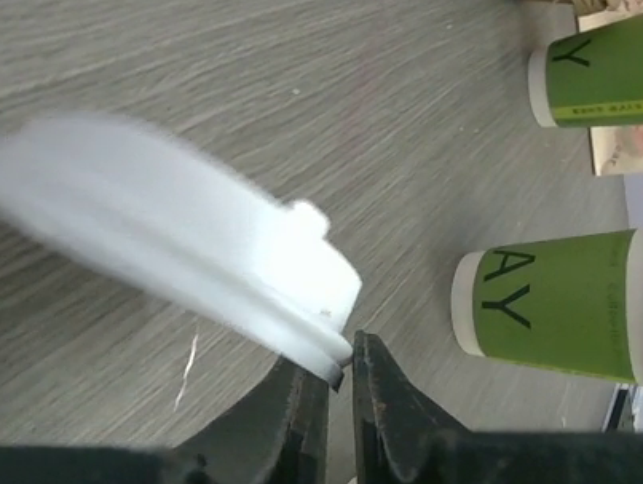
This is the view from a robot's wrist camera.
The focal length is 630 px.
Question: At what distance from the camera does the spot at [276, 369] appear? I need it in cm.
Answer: Depth: 11.4cm.

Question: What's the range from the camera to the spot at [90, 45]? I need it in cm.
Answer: The camera is 17.4cm from the spot at [90, 45].

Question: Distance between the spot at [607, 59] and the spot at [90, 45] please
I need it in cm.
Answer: They're about 36.8cm apart.

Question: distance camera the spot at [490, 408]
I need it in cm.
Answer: Depth: 38.6cm.

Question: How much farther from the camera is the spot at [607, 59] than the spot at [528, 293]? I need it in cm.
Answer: Something like 11.0cm.

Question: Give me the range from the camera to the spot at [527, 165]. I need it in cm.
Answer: I'd estimate 45.8cm.

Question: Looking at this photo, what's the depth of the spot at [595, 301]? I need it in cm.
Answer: Its depth is about 29.0cm.

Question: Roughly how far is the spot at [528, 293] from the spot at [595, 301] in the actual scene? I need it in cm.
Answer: approx 3.4cm

